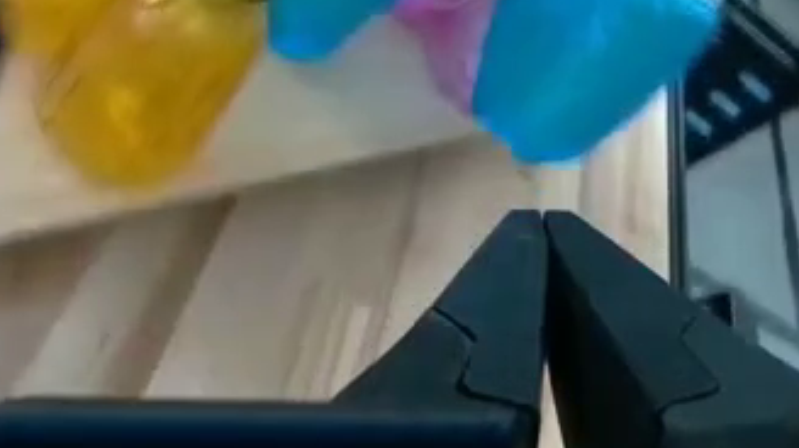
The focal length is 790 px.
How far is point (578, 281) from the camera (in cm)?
8.2
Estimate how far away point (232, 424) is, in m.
0.034
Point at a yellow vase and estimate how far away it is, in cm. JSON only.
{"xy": [140, 88], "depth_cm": 27.8}
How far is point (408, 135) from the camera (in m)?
0.430
